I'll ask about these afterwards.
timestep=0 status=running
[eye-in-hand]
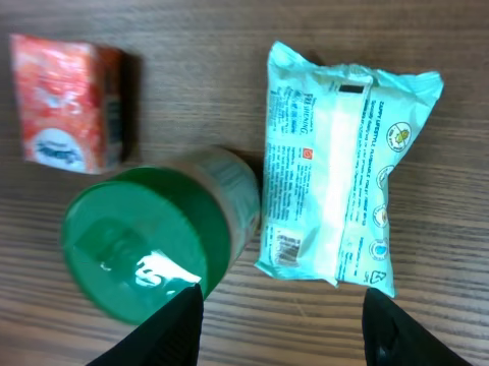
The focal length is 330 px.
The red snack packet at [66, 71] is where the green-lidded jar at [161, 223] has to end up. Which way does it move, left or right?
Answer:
left
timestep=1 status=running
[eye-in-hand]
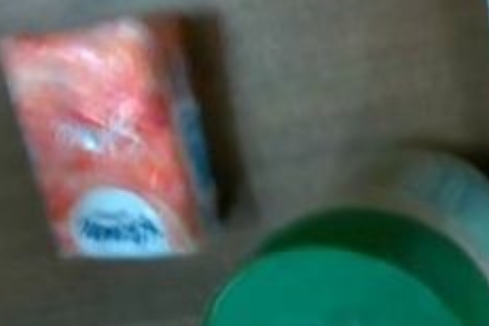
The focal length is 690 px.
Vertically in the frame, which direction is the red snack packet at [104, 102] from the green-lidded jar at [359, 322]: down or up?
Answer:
up
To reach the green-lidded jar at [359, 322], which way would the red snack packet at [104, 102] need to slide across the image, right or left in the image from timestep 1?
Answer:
right
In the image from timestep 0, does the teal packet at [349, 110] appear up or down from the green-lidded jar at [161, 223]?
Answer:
up
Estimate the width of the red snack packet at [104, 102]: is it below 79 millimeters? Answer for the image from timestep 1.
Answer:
yes
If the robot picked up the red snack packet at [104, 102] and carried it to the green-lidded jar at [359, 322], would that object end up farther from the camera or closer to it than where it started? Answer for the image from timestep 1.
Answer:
closer
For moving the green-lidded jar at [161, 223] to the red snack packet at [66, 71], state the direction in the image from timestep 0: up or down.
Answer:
up
